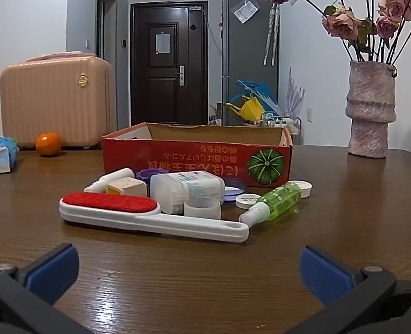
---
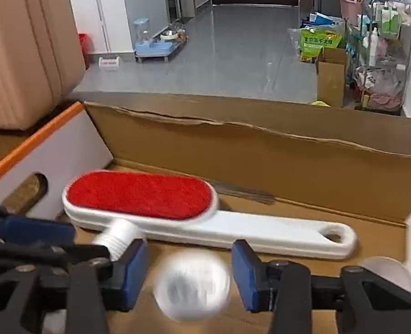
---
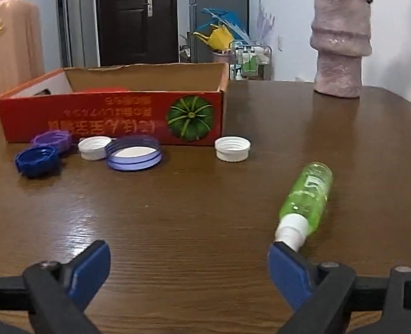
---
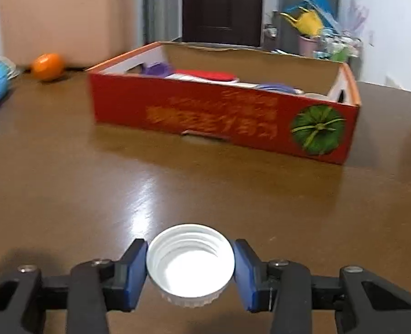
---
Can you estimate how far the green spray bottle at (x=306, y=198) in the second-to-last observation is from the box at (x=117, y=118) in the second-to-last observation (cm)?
26
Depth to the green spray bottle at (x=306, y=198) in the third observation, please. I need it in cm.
26
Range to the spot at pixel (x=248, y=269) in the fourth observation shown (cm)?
10
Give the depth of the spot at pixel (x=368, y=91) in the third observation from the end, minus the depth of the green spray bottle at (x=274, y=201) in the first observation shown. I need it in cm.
130
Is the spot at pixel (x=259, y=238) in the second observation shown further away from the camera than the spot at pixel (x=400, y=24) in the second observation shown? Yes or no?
no
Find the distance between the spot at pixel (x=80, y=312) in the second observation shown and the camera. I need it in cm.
7
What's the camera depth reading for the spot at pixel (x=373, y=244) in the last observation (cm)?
25
